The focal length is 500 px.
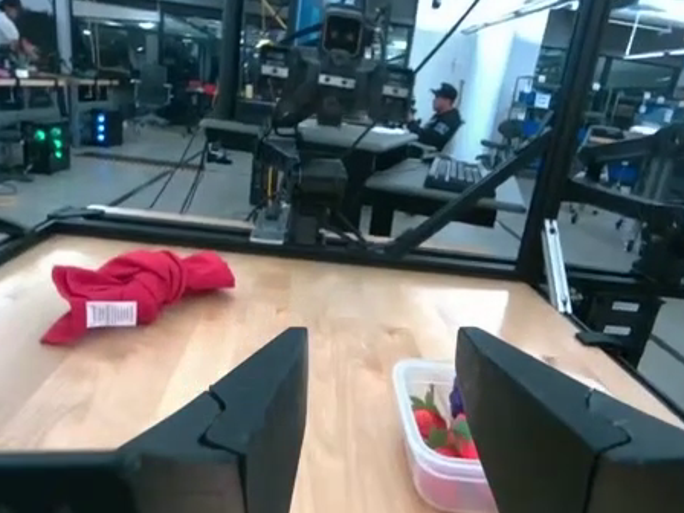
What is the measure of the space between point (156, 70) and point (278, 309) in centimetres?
489.4

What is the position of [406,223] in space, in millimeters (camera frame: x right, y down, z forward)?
(154, -78, 1183)

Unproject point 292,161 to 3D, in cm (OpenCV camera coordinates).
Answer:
(-7.6, -14.6, 76.4)

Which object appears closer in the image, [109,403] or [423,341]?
[109,403]

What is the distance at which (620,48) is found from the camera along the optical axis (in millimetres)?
4507

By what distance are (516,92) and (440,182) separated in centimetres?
340.9

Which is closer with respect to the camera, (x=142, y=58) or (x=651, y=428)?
(x=651, y=428)

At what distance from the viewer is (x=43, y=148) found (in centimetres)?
430.0

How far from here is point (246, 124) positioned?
1265 mm

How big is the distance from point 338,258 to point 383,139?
0.577 metres

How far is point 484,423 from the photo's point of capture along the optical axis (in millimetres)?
90

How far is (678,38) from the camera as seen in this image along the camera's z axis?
438.0 centimetres

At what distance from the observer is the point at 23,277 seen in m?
0.570

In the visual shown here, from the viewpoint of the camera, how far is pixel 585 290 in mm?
853

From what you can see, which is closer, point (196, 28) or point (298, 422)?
point (298, 422)

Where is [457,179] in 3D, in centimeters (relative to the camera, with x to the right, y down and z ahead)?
(27.4, -18.3, 118.0)

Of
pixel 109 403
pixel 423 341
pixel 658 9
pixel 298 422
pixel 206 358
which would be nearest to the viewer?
pixel 298 422

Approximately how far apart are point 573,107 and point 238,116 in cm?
82.9

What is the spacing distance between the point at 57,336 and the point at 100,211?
414 millimetres

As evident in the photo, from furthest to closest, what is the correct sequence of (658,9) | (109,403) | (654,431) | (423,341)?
(658,9)
(423,341)
(109,403)
(654,431)

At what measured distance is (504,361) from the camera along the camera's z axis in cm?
8.6

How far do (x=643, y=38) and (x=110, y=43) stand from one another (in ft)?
16.017

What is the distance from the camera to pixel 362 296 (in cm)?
66.7
